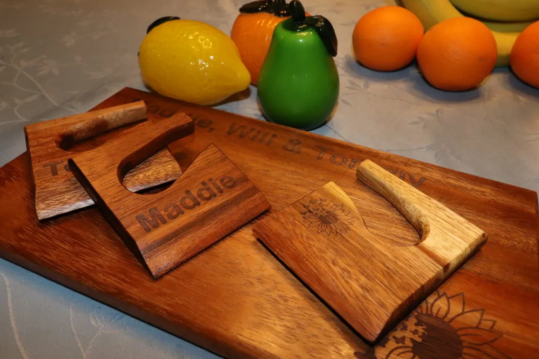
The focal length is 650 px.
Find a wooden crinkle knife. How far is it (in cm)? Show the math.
Pixel: (366, 256)
Endpoints: (257, 237), (468, 258)
Size in the image = √((468 - 257)² + (258 - 237)²) = 212 px
Physical size ≈ 13.2 cm
Depth = focal length × physical size / size in the image = 650 × 13.2 / 212 = 40.5 cm
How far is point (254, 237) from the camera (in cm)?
43.0
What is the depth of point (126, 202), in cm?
42.8
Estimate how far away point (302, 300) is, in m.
0.40
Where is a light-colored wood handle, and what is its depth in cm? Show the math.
Pixel: (426, 217)
Endpoints: (360, 163), (470, 254)
Size in the image = √((470 - 360)² + (254 - 163)²) = 143 px
Physical size ≈ 9.2 cm
Depth = focal length × physical size / size in the image = 650 × 9.2 / 143 = 41.8 cm
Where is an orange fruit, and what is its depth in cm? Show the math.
Pixel: (457, 53)
Endpoints: (421, 70), (494, 38)
Size in the image = √((494 - 421)² + (70 - 38)²) = 80 px
Physical size ≈ 6.9 cm
Depth = focal length × physical size / size in the image = 650 × 6.9 / 80 = 56.1 cm
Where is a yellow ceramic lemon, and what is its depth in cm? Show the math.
Pixel: (191, 62)
Endpoints: (140, 45), (249, 81)
Size in the image = √((249 - 140)² + (81 - 45)²) = 115 px
Physical size ≈ 9.5 cm
Depth = focal length × physical size / size in the image = 650 × 9.5 / 115 = 53.7 cm
